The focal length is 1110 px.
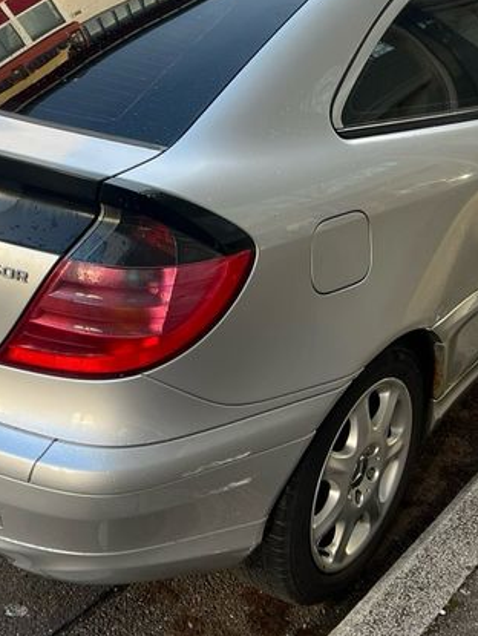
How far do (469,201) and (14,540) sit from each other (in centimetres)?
141

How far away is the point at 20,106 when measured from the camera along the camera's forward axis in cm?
229

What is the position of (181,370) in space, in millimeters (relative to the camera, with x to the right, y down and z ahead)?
(-110, 97, 2109)

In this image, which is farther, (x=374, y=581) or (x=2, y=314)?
(x=374, y=581)

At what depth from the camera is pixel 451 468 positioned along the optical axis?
351 cm

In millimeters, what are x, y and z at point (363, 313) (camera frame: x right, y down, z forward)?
(275, -12, 2472)

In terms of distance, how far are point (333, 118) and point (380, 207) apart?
225 mm

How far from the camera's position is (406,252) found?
8.49ft

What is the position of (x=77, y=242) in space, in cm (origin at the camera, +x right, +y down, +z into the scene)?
(-30, -14, 202)

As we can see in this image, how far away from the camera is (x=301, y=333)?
2.30 metres

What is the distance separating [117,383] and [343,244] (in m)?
0.62

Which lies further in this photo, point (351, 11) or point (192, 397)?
point (351, 11)

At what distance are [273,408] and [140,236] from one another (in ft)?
1.67

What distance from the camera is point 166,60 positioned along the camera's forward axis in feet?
7.83

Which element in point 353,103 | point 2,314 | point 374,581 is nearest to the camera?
point 2,314

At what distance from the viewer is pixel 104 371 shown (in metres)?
2.07

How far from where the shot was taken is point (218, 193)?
212 cm

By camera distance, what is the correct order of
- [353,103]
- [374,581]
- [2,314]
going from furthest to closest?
[374,581], [353,103], [2,314]

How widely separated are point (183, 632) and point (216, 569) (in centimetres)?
44

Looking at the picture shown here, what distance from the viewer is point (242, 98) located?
2.30 meters

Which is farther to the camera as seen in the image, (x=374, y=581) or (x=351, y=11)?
(x=374, y=581)

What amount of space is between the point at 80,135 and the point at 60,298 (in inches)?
13.9

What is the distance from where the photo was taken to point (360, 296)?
245 centimetres
